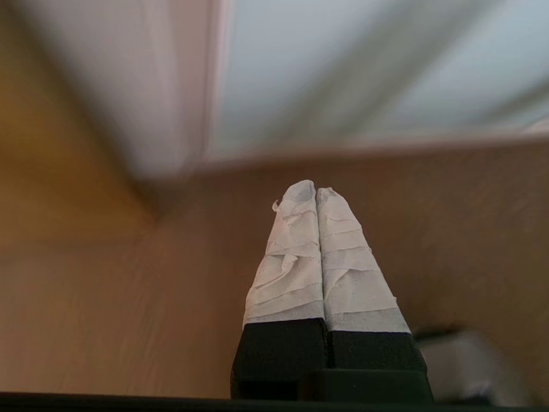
> Using depth, how far is the spot at x=367, y=75 from the point at x=494, y=335? [cm]
Approx. 80.1 centimetres
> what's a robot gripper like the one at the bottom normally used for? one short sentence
It's used to grasp and move objects.
> How much more depth does the point at x=22, y=304 have than the spot at x=367, y=75? [cm]
Approx. 17.8 centimetres
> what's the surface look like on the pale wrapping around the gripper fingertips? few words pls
wrinkled, overlapping strips
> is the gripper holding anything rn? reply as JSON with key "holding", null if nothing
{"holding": null}
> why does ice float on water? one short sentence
Ice is less dense than liquid water.
